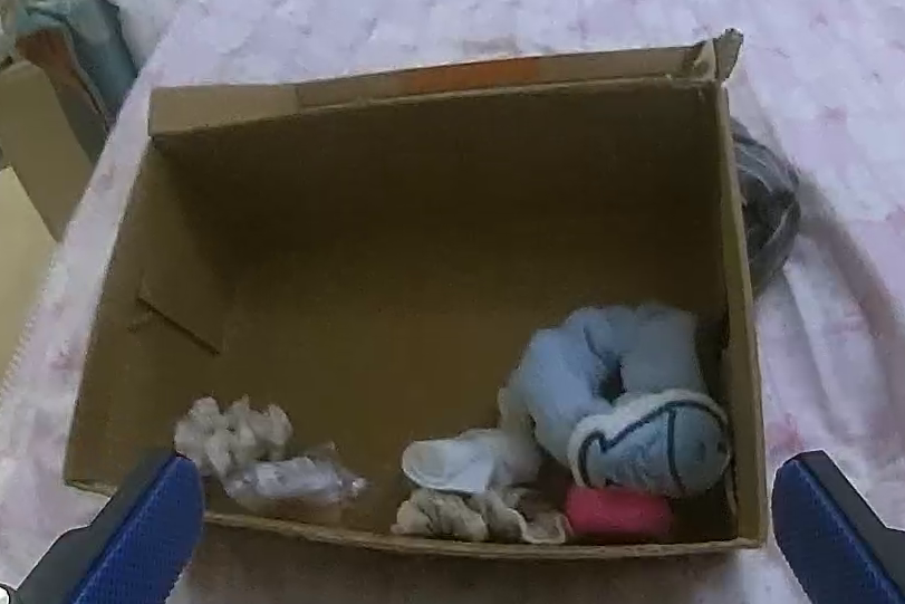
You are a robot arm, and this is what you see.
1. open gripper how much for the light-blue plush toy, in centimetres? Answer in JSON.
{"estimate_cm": 7.3}
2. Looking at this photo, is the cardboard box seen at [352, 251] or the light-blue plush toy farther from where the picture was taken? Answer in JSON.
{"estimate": "cardboard box"}
